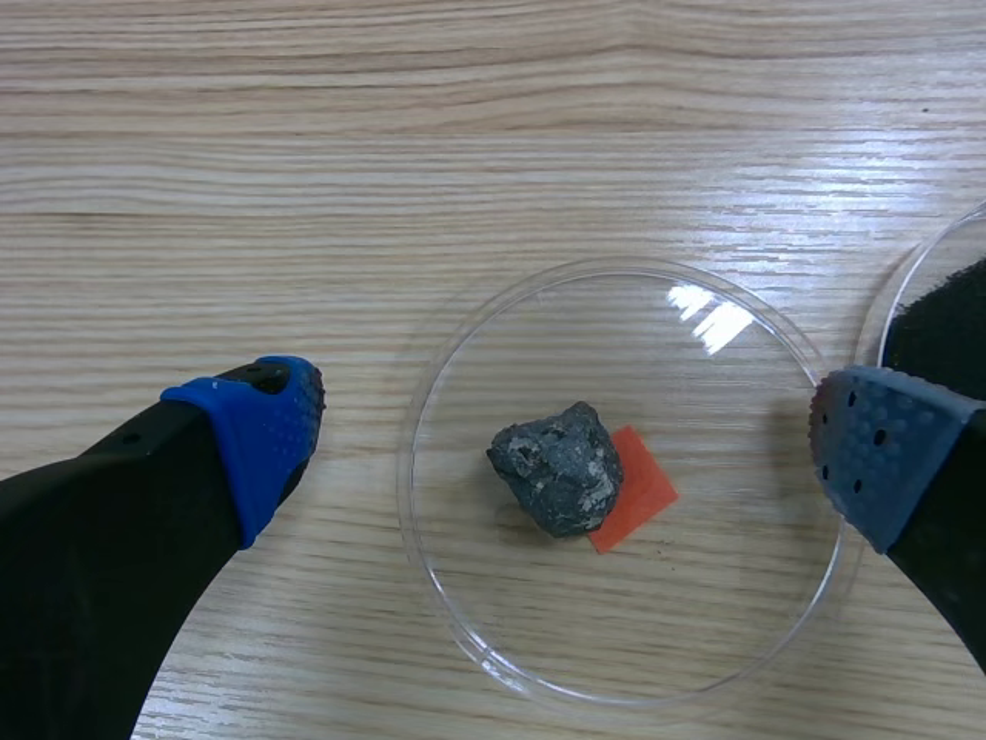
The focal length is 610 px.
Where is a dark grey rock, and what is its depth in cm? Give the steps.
Location: (560, 466)
Opposite edges: (536, 421), (591, 530)
Size in the image = √((591 - 536)² + (530 - 421)²) = 122 px
Physical size ≈ 2.4 cm
Distance from the camera = focal length × physical size / size in the image = 610 × 2.4 / 122 = 12.0 cm
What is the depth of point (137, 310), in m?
0.15
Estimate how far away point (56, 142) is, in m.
0.15
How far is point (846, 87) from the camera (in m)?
0.13
